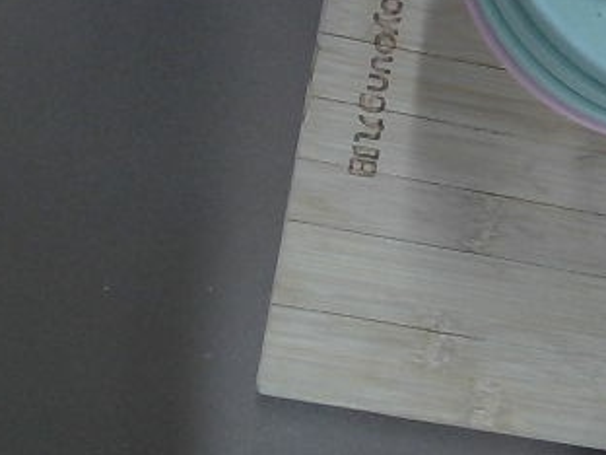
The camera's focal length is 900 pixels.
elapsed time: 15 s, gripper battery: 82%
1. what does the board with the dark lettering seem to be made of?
it looks like it's made of wood, probably bamboo.
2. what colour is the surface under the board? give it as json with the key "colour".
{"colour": "grey"}
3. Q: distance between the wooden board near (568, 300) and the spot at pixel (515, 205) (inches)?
1.6 inches
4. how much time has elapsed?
15 seconds have elapsed.
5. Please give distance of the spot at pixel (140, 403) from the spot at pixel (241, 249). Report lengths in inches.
2.7 inches
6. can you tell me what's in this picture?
a light wooden board with dark lettering sits on a dark grey surface, with part of a round teal and pink item on it at the top right.
